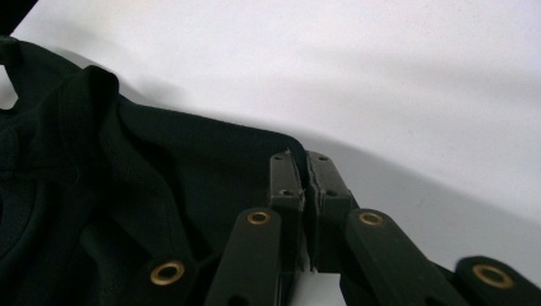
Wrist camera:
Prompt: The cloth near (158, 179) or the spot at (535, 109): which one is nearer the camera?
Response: the spot at (535, 109)

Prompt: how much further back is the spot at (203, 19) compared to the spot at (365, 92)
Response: approximately 8.8 centimeters

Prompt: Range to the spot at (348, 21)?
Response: approximately 17.2 centimeters

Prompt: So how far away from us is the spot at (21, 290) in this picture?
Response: approximately 13.6 centimeters

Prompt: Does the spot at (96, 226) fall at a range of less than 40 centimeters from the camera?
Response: yes

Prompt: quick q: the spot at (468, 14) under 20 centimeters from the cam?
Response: yes

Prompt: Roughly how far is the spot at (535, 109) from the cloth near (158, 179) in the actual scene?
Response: approximately 17.4 centimeters

